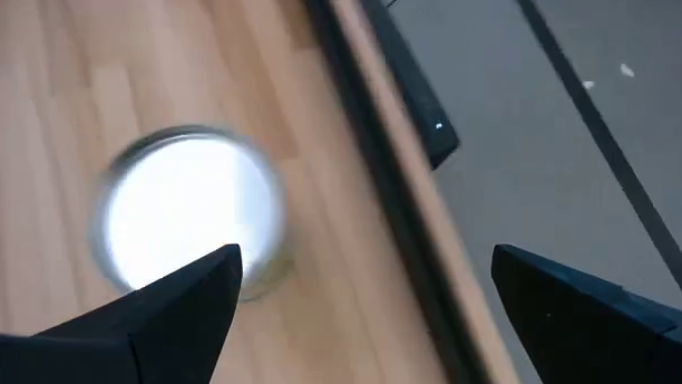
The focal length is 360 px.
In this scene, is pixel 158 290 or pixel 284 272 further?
pixel 284 272

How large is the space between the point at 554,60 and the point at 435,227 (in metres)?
1.33

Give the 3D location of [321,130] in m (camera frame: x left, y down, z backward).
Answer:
(0.014, -0.043, -0.253)

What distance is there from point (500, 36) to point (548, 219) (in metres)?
0.66

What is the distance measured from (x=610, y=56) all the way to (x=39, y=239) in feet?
5.46

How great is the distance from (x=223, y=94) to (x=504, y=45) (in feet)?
4.20

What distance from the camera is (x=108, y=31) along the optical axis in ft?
0.86

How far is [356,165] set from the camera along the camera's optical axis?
0.809ft

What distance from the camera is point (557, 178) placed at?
1.12 meters

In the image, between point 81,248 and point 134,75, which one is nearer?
point 81,248

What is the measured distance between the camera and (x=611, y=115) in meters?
1.22

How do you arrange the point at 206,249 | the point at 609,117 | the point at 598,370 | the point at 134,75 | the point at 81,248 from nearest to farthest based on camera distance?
1. the point at 598,370
2. the point at 206,249
3. the point at 81,248
4. the point at 134,75
5. the point at 609,117

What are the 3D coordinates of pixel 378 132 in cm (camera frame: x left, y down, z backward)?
(-2.5, -3.9, -24.0)

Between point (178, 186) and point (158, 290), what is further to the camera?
point (178, 186)

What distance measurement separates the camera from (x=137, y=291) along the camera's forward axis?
0.07m

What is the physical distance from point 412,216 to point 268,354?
0.390 feet

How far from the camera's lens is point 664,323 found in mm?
61

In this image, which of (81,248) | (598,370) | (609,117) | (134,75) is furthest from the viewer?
(609,117)

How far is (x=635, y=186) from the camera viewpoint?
3.746 ft

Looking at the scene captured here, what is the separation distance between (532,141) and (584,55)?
44.1 centimetres

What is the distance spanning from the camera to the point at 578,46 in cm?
130.3

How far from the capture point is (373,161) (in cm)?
23.9

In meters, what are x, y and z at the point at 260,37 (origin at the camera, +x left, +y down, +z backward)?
(0.061, -0.116, -0.272)
